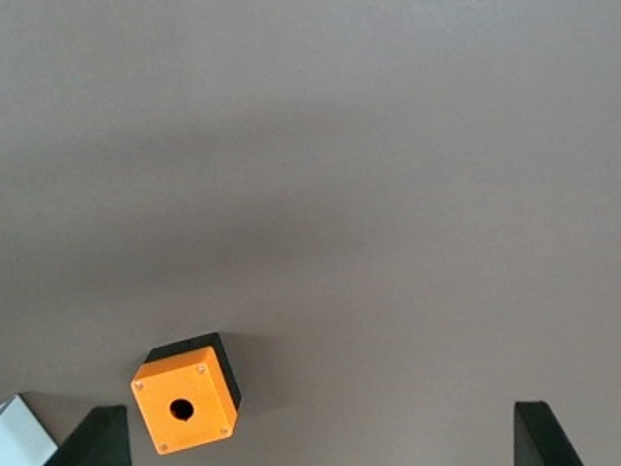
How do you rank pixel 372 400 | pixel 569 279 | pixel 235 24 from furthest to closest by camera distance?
pixel 372 400 > pixel 569 279 > pixel 235 24

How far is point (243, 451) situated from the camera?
696mm

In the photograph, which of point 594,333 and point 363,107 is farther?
point 594,333

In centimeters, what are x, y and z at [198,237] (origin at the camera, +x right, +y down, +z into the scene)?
(-10.5, 0.3, 63.0)

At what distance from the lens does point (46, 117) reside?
60.4cm

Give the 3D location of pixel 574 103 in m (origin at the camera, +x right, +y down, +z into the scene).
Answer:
(0.241, -0.117, 0.571)

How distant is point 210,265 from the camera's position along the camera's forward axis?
63.8 cm

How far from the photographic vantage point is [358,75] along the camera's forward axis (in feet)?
1.890

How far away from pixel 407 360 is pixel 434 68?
28.7 centimetres

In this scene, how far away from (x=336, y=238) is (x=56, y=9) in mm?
323

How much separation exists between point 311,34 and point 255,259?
0.710 feet

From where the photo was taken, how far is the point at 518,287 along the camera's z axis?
2.055ft

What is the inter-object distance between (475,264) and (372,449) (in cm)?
22.3

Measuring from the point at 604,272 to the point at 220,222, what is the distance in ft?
1.223

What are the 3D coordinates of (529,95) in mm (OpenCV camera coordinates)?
(199, -125, 571)

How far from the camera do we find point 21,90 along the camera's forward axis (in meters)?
0.599

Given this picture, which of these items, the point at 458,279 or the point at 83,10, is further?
the point at 458,279

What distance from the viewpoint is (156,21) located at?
0.573m

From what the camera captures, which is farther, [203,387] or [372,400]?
[372,400]

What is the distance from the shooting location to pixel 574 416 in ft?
2.178

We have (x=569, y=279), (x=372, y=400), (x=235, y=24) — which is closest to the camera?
(x=235, y=24)

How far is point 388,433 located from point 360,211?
0.236 meters

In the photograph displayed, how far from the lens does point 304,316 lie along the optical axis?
648 millimetres
